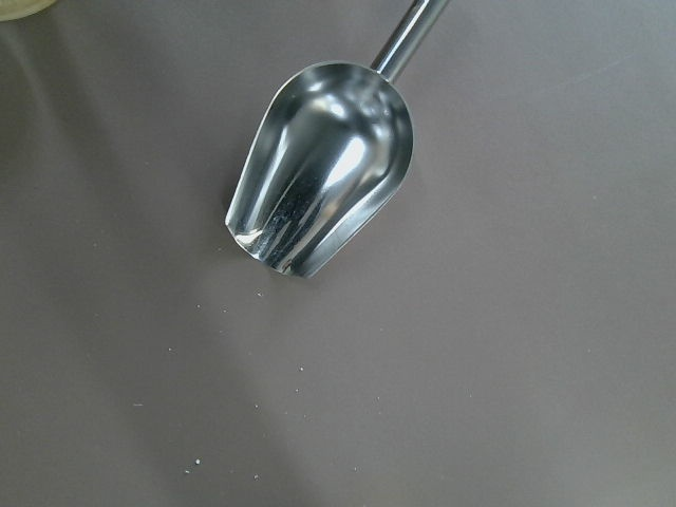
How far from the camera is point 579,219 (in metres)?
0.361

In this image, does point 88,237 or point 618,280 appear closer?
point 88,237

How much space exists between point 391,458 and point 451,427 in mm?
51

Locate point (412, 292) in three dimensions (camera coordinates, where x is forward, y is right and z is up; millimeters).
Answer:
(358, 54, -29)

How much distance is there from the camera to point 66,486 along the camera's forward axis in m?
0.353

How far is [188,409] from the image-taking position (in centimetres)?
35.4

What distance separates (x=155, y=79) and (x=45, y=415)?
25.0 cm

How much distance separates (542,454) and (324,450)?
167 mm

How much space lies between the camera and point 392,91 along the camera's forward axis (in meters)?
0.299

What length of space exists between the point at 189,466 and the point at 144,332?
0.343 ft

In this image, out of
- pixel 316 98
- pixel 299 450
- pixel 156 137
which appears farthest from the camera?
pixel 299 450

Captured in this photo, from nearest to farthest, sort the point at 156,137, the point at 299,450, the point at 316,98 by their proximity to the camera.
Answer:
the point at 316,98
the point at 156,137
the point at 299,450

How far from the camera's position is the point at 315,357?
0.357m

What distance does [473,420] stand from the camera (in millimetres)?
368

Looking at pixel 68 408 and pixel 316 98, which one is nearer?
pixel 316 98

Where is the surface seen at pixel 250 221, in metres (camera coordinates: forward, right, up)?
(0.328, -0.060, 0.021)

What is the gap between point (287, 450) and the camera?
14.20 inches

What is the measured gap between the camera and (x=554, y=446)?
1.225ft

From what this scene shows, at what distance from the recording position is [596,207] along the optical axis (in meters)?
0.361

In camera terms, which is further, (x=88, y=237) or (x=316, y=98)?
(x=88, y=237)

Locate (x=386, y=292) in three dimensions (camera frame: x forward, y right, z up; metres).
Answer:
(0.356, 0.034, -0.029)

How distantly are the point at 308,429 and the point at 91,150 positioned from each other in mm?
251

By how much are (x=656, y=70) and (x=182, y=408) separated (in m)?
0.425
